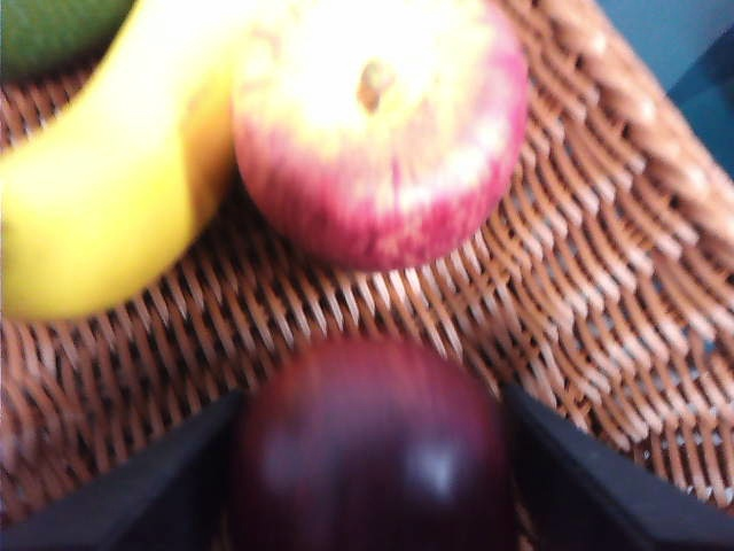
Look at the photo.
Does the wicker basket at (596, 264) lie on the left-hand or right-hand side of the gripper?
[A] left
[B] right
[B] right

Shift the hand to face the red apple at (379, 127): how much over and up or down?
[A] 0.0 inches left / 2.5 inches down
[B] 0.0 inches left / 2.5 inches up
[B] 0.0 inches left / 2.5 inches up

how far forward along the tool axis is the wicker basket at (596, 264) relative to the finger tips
0.9 inches

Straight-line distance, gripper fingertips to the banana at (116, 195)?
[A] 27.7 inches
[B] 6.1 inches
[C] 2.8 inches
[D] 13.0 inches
[C] 2.8 inches

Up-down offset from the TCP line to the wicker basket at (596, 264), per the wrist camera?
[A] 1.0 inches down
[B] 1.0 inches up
[B] 1.0 inches up

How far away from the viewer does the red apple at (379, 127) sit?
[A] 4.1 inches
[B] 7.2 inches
[A] 4.1 inches

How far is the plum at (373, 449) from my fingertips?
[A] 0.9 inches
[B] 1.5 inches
[B] 1.5 inches

